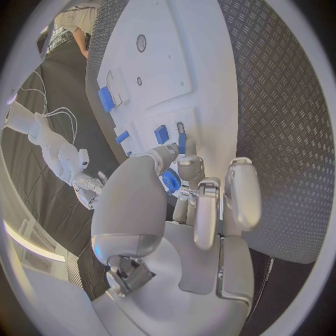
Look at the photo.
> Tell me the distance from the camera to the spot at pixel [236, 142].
approx. 10.1 centimeters
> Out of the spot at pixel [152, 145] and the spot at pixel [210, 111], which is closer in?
the spot at pixel [210, 111]
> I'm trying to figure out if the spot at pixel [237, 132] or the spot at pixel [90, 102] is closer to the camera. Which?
the spot at pixel [237, 132]
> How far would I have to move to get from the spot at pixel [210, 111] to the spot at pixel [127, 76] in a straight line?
approx. 17.0 centimeters
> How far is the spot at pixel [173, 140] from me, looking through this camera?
approx. 16.3 centimeters
